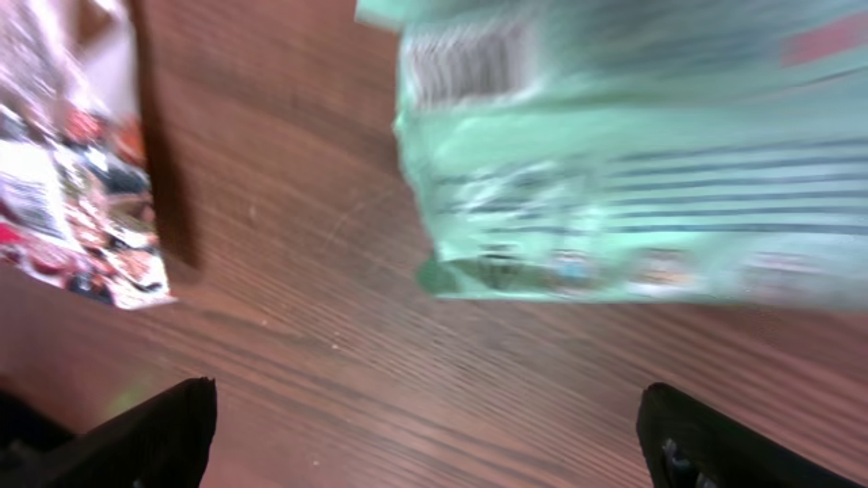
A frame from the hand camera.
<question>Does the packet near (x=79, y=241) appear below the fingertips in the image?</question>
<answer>No.</answer>
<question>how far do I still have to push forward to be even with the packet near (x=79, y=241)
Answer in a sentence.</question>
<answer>In the gripper's forward direction, the gap from the tips to the packet near (x=79, y=241) measures 2.5 inches.</answer>
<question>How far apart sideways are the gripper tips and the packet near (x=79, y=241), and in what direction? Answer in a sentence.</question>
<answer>To line the gripper up with the packet near (x=79, y=241), it needs to move 4.8 inches to the left.</answer>
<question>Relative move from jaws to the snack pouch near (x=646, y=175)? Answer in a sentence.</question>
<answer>For the jaws to reach the snack pouch near (x=646, y=175), they need to travel 2.0 inches to the right, 1.6 inches up and 1.2 inches forward.</answer>
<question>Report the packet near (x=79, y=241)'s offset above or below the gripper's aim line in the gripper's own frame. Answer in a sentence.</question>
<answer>In the gripper's frame, the packet near (x=79, y=241) sits relative to its pointing line, up or down, at 0.3 inches up.</answer>
